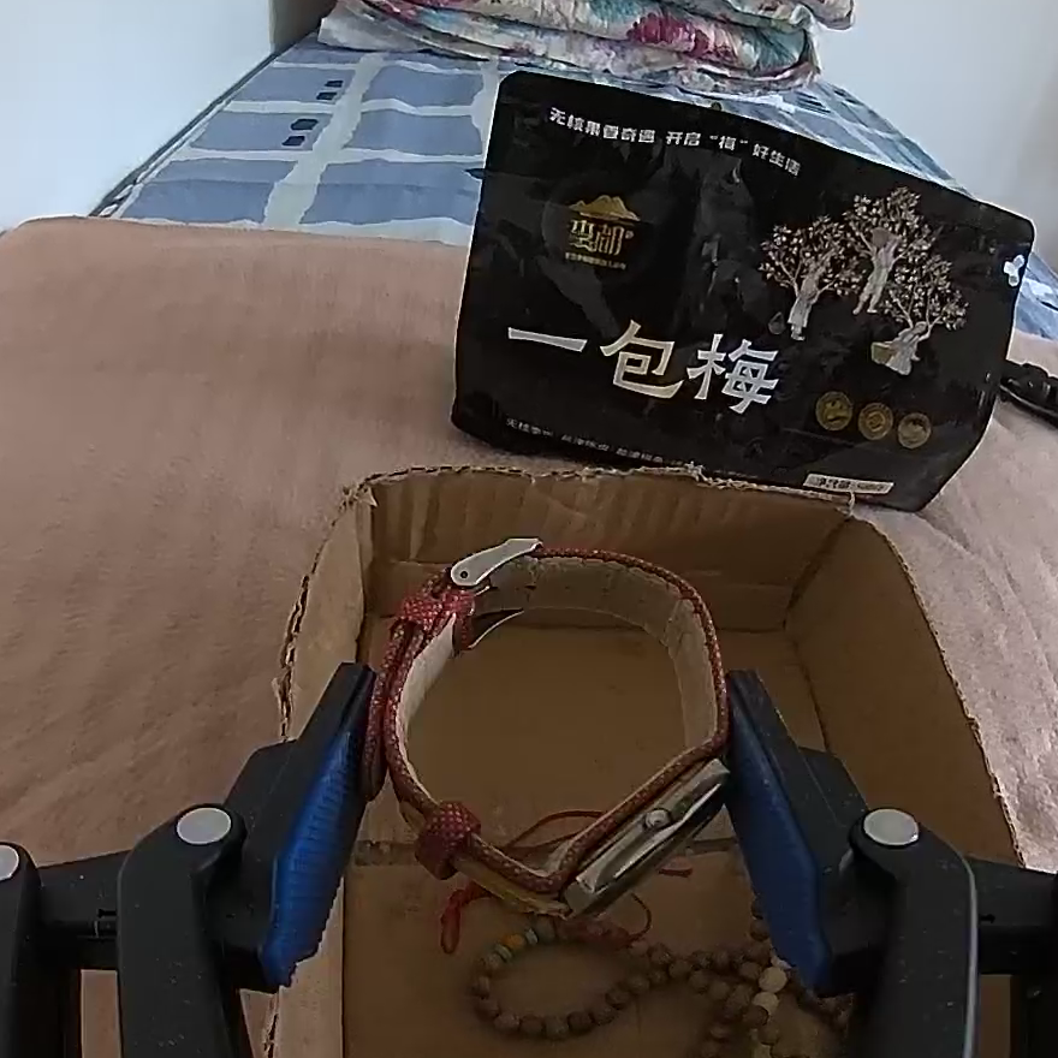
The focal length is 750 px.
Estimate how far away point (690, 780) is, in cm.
10.0
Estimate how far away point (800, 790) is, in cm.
8.6
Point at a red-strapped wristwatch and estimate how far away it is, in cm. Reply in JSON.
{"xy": [601, 861], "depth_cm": 9.2}
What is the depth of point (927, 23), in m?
1.204
